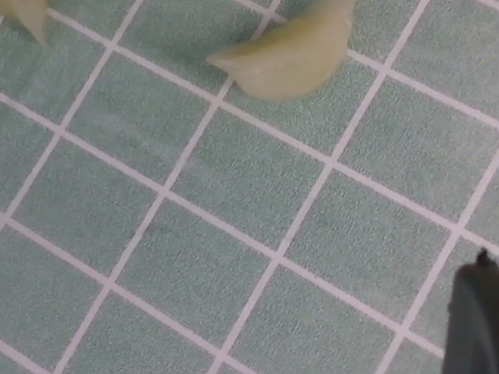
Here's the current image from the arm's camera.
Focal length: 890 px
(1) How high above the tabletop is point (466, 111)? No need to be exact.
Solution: around 0 inches
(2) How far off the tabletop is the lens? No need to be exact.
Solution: around 13 inches
